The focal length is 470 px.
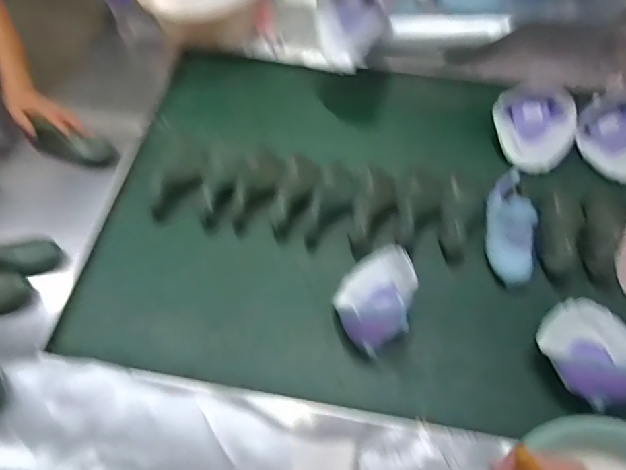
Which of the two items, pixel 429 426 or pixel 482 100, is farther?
pixel 482 100

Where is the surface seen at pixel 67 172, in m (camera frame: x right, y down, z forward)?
(-0.511, -0.131, 0.986)

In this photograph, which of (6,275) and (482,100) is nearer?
(6,275)

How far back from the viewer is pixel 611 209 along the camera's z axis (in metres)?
0.906

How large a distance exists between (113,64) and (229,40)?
0.267 metres

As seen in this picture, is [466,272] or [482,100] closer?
[466,272]

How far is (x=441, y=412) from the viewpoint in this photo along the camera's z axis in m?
0.766

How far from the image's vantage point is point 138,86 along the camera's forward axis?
1.070 metres

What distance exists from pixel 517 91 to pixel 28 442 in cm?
113.8

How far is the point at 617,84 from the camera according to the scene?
1.048 meters

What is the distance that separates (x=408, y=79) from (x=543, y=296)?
0.567 m

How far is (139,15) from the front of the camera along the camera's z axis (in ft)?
3.955

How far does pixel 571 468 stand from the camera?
0.405 metres

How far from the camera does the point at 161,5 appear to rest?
3.522 feet

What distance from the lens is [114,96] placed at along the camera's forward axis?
1.027 metres

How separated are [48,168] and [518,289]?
961 millimetres

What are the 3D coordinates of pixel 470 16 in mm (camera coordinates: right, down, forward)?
(386, -537, 1164)

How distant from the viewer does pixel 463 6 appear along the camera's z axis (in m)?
1.171

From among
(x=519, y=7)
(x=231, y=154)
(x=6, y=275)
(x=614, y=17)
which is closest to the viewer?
(x=6, y=275)

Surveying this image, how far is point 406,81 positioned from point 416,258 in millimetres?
455

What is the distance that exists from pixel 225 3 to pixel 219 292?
2.158 ft

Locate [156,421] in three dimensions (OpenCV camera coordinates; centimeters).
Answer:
(-24.2, 28.8, 73.2)

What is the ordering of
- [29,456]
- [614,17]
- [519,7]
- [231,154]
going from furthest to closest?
[519,7] → [614,17] → [231,154] → [29,456]
